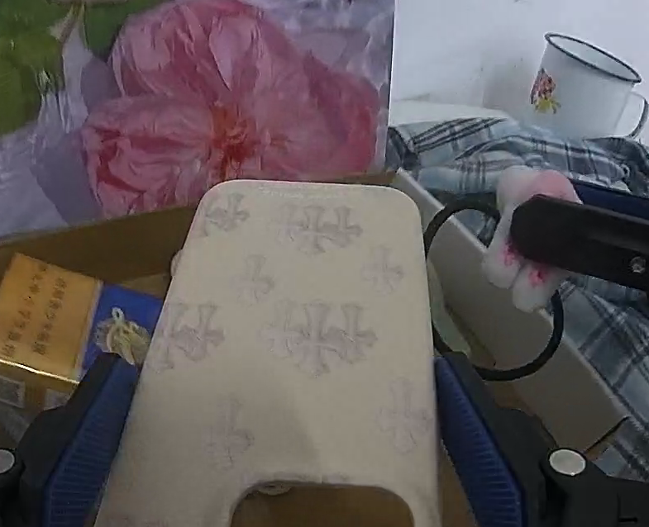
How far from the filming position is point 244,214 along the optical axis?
0.151m

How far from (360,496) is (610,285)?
8.25 inches

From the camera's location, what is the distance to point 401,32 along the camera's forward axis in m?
0.417

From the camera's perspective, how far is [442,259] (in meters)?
0.263

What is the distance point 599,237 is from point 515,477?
2.96 inches

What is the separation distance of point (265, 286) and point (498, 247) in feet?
0.227

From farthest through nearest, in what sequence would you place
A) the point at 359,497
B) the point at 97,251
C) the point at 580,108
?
the point at 580,108 > the point at 97,251 > the point at 359,497

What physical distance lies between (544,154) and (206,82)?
261 mm

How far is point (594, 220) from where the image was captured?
4.86 inches

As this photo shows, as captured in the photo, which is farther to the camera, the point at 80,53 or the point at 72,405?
the point at 80,53

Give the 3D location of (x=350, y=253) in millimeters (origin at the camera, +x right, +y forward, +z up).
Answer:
(7, 142, 3)

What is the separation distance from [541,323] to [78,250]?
209 mm

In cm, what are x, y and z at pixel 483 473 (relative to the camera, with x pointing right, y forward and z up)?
(3.0, 8.5, -3.9)

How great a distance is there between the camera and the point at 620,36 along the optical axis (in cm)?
58.1

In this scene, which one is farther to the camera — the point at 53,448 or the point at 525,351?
the point at 525,351

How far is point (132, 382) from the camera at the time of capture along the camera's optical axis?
0.356 feet

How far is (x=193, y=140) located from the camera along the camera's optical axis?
10.48 inches

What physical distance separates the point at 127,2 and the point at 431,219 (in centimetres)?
18.9

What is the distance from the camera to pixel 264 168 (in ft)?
0.962

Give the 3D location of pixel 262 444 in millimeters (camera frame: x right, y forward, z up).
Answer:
(-12, 102, -38)

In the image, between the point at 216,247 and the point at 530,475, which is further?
the point at 216,247

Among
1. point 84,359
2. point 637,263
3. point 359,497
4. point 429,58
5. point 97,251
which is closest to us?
point 637,263

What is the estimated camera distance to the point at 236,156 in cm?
28.2
